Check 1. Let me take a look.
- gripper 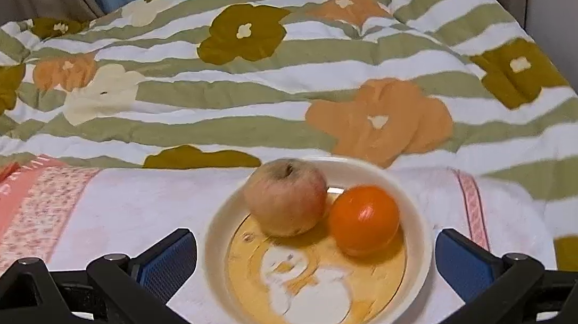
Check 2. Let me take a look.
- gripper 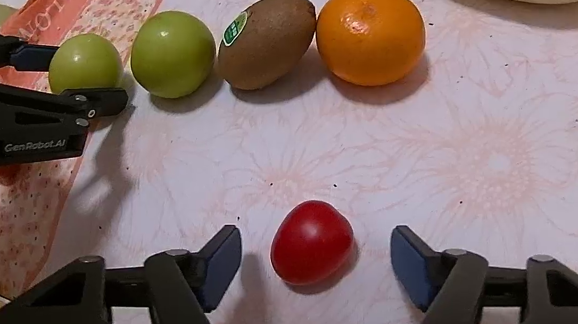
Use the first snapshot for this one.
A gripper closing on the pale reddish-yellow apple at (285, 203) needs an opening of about 7 cm.
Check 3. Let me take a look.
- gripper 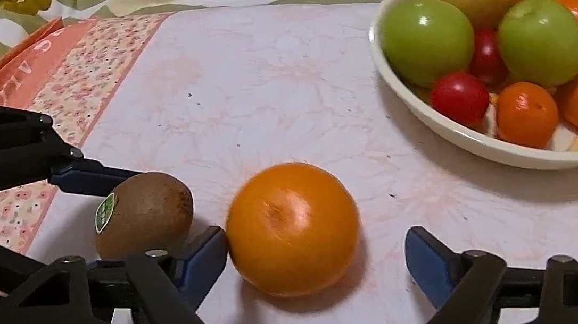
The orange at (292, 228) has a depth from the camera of 13 cm.
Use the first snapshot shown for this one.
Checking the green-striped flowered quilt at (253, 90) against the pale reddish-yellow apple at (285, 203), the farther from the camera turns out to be the green-striped flowered quilt.
